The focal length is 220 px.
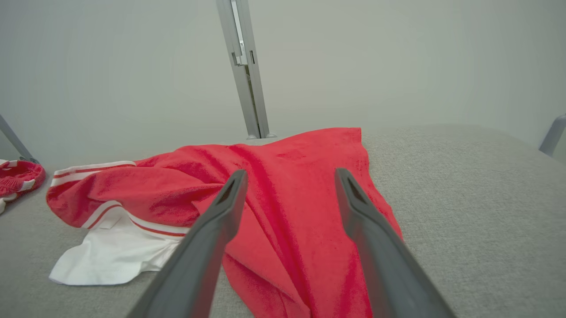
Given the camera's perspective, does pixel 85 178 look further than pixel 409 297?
Yes

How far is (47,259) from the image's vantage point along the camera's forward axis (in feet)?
0.761

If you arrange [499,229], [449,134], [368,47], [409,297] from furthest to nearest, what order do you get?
1. [368,47]
2. [449,134]
3. [499,229]
4. [409,297]

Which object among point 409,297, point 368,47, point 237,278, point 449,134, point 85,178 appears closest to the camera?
point 409,297

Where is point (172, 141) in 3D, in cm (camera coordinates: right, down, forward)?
(-39.5, -6.2, 78.6)

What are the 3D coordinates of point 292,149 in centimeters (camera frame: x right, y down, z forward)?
(1.6, -1.5, 33.6)

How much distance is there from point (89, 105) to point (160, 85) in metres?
0.290

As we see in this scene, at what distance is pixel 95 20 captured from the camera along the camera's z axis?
590mm

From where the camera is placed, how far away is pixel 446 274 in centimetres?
17.4

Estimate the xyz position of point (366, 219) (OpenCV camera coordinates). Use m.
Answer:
(0.030, 0.021, 0.076)

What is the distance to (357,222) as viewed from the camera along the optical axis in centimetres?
7.8

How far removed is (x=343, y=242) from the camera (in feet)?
0.647

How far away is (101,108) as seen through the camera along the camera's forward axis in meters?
0.735

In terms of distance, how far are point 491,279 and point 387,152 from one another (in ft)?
0.648

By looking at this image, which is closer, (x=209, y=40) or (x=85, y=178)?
(x=85, y=178)

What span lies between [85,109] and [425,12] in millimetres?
1087

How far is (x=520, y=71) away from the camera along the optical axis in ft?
1.904

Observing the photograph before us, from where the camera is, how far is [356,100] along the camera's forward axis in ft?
2.189

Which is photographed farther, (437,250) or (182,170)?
(182,170)

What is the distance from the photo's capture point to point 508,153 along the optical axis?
310 mm

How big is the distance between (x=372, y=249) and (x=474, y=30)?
765 mm

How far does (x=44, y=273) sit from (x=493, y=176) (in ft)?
1.741

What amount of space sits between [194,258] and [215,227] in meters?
0.012
